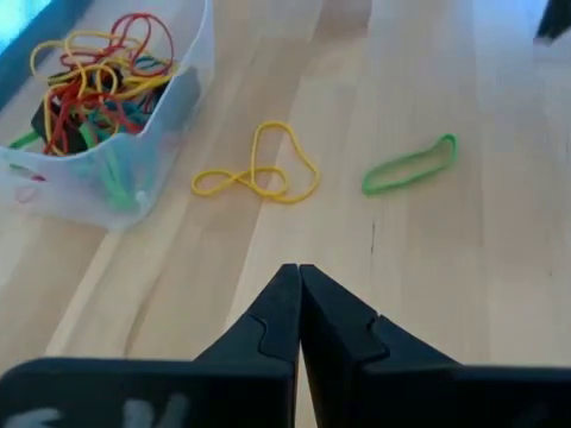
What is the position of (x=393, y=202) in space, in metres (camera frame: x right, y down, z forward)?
(0.069, -0.007, 0.258)

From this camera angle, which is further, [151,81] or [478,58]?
[478,58]

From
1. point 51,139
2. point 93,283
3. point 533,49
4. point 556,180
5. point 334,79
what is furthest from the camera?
point 533,49

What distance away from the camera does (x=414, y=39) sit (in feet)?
1.171

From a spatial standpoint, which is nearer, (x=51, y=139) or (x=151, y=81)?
(x=51, y=139)

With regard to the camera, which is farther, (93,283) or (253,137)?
(253,137)

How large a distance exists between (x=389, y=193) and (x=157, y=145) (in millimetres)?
155

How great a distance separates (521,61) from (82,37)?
1.285 ft

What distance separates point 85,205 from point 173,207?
54 mm

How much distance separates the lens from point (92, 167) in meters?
0.182

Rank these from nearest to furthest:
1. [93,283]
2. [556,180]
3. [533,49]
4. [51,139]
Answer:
[93,283], [51,139], [556,180], [533,49]

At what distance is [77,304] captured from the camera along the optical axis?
211 millimetres

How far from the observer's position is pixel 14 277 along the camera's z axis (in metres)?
0.218

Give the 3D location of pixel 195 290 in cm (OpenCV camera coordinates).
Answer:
(-5.2, 4.5, 21.9)

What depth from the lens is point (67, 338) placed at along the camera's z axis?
0.200 metres

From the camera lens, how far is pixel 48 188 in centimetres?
20.5

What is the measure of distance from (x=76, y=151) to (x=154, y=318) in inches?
5.02

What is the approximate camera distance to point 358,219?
0.821 ft

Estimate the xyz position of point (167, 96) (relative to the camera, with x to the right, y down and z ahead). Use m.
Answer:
(-0.074, -0.073, 0.235)

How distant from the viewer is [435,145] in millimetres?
288

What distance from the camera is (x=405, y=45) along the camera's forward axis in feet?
1.155

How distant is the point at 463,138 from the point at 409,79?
7.1 cm

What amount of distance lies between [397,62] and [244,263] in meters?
0.226
